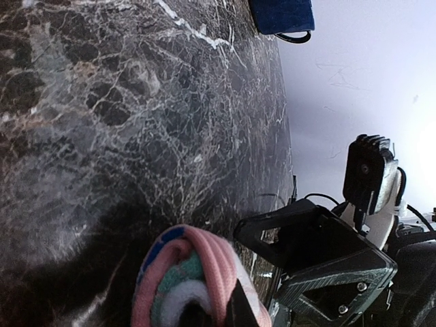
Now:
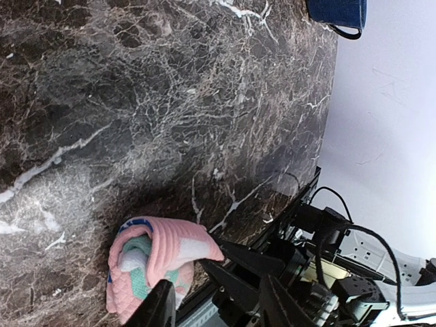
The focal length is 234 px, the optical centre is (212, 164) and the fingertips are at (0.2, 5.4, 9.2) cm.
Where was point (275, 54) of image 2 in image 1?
[247, 81]
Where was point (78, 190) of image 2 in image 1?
out of view
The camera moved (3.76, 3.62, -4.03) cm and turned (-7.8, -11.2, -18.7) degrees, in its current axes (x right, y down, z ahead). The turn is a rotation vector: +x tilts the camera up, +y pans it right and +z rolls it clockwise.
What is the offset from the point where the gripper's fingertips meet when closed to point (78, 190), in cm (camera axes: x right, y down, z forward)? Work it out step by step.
Same point in image 1: out of view, so can't triangulate
Estimated depth ≈ 12.4 cm
Right of the camera ≈ -8.0 cm
Down from the camera ≈ 1.6 cm
From the fingertips = (right, down, depth) - fingertips = (-8.0, 1.6, 12.4) - (0.2, 5.4, 9.2) = (-8.2, -3.8, 3.2) cm
If I closed now, would that point be between the fingertips? no
